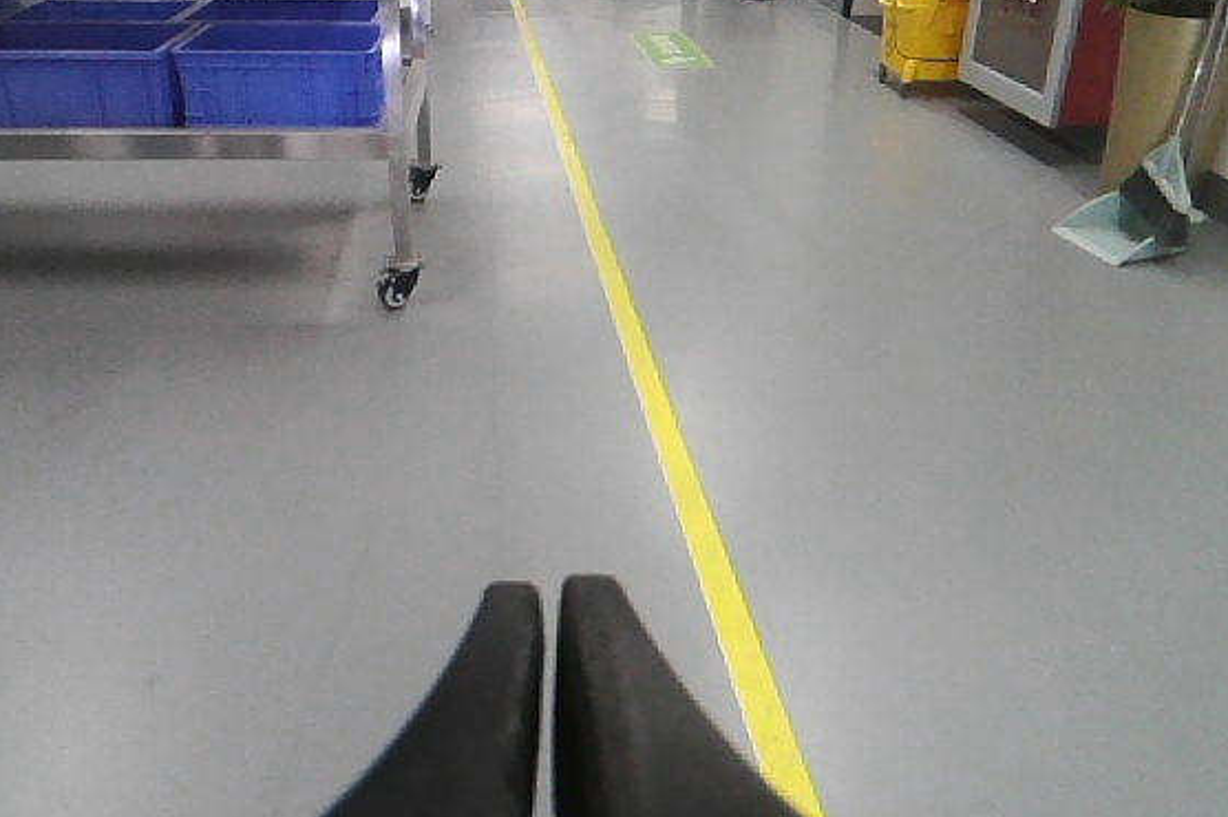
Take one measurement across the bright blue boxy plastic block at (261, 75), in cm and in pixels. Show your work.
Physical size ≈ 40.4 cm
Edges: (180, 75), (380, 75)
Apparent size = 380 - 180 = 200 px
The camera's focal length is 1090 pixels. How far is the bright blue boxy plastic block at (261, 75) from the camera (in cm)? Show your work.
Distance = focal length · physical size / apparent size = 1090 · 40.4 / 200 = 220.2 cm
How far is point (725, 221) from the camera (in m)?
2.894
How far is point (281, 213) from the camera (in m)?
2.901
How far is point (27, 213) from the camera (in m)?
2.893
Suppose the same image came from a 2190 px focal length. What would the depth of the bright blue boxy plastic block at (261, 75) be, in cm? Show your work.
Distance = focal length · physical size / apparent size = 2190 · 40.4 / 200 = 442.4 cm
